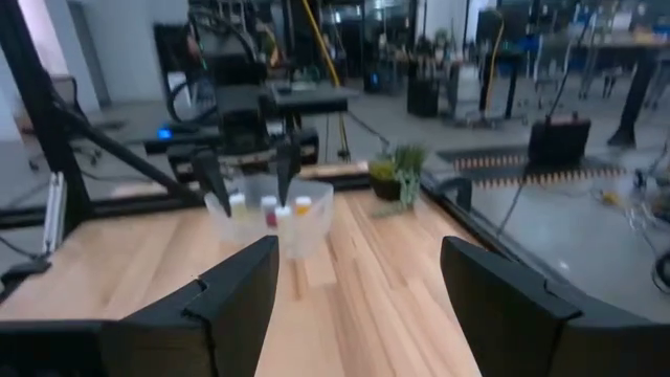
Point (69, 270) or point (164, 307), farther from camera?
point (69, 270)
Please tell me whether point (428, 66) or point (587, 198) is farther from the camera.
point (428, 66)
Depth of point (493, 87) from the viewer (m)? Just the number.
4.27
I wonder if point (634, 200) is further away from the camera than point (386, 129).
No.
Give an estimate of the distance between point (634, 200) and point (164, 307). (Unit: m) Just the number.
3.32
If I drew a straight line from point (587, 198) to point (69, 270), how long would it be (m)? Just the number.
3.10
